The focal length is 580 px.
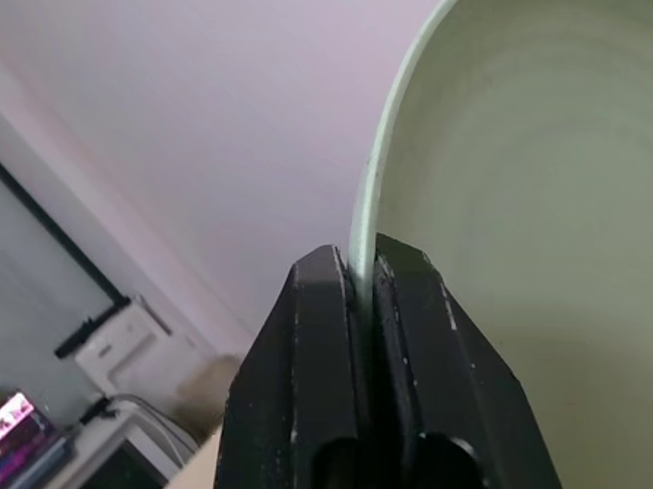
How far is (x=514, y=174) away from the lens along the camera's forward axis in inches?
5.36

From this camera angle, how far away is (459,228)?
4.90 inches

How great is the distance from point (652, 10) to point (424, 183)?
0.300 ft

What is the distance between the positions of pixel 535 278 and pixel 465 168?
0.099ft

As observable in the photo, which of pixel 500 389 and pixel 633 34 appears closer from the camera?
pixel 500 389

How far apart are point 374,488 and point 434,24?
0.078 meters

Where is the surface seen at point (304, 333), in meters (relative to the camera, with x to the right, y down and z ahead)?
(-0.003, 0.011, 0.069)

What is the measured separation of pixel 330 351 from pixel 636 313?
109 millimetres

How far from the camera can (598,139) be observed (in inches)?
6.05

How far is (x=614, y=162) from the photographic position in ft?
0.510

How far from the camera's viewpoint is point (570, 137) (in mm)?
148

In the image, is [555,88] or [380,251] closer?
[380,251]

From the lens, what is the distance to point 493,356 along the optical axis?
6.9 centimetres

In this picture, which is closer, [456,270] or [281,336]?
[281,336]

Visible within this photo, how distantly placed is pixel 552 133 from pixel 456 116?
0.035 metres

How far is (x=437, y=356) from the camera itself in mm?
67

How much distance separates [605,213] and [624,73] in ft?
0.132

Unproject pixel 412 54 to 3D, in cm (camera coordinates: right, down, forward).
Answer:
(1.5, -3.3, 9.8)

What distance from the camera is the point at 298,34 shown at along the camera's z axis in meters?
0.842

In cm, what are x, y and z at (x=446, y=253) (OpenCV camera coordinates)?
(2.5, 0.2, 12.1)

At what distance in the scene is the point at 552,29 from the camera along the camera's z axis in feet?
0.462
